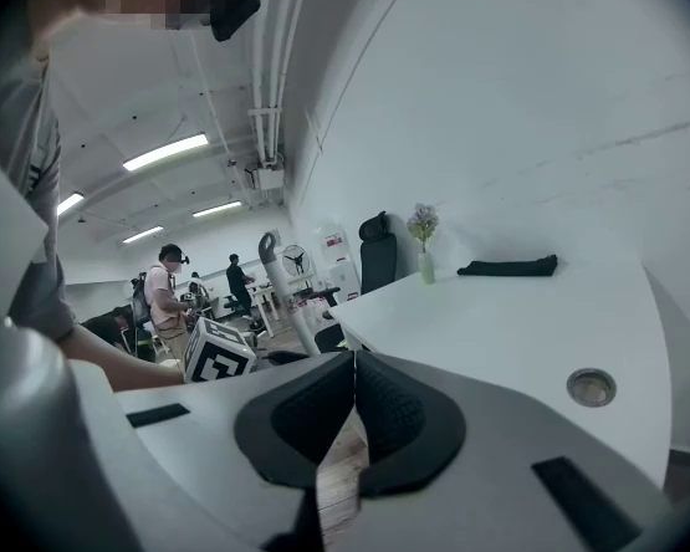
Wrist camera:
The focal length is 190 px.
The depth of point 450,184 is 26.9 inches.
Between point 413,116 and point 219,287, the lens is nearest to point 413,116.
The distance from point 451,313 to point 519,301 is 6.8 inches.
